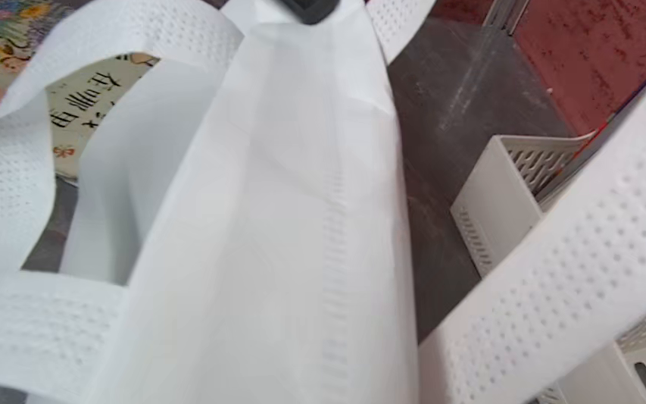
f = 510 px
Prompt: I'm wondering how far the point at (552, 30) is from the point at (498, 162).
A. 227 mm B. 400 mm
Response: B

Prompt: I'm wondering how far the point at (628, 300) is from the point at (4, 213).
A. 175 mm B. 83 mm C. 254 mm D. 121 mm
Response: A

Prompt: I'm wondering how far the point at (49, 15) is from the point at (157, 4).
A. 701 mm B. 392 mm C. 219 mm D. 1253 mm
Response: B

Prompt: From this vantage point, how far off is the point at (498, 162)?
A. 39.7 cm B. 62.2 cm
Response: A

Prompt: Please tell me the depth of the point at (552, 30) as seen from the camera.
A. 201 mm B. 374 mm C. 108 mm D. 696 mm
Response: D

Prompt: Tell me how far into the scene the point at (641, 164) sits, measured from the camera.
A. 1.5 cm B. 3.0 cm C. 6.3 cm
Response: C

